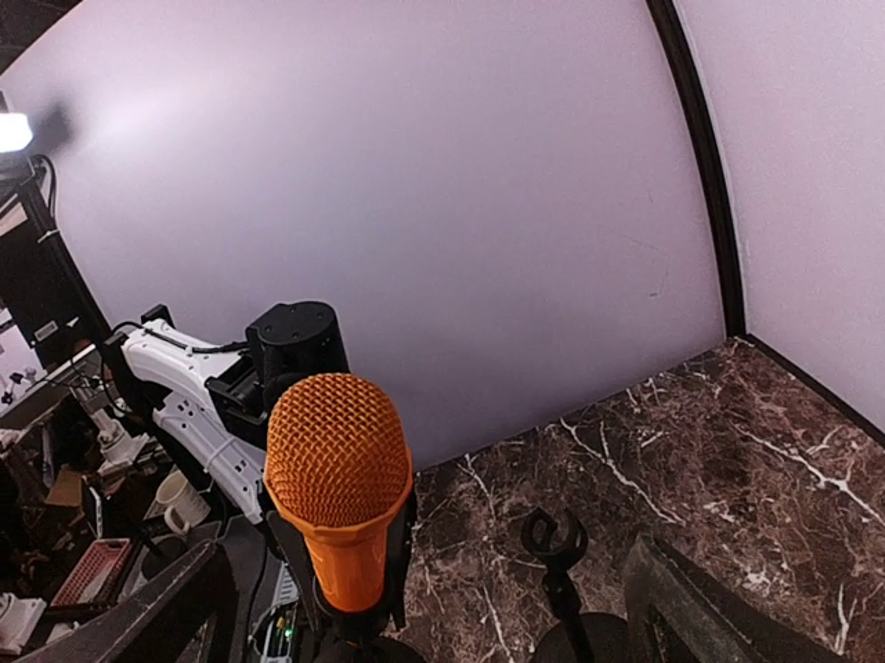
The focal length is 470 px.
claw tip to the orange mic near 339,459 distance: 1.9 in
